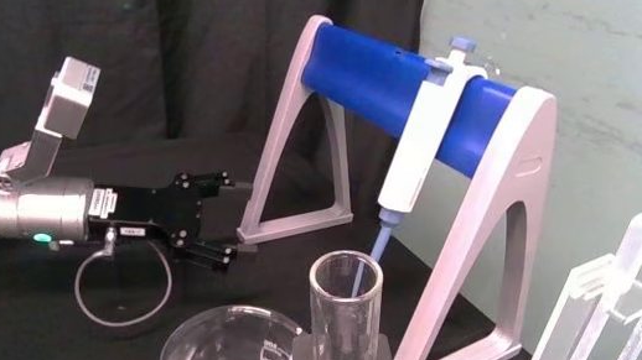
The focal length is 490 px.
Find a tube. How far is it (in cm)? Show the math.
Position in the image: (345, 321)
Edge pixels: (315, 350), (376, 350)
Size in pixels = 376 - 315 = 61 px
Actual size ≈ 1.6 cm
Depth = focal length × actual size / size in pixels = 490 × 1.6 / 61 = 12.9 cm
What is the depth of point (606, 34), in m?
0.656
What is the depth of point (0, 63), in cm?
73.1
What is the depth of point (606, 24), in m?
0.653
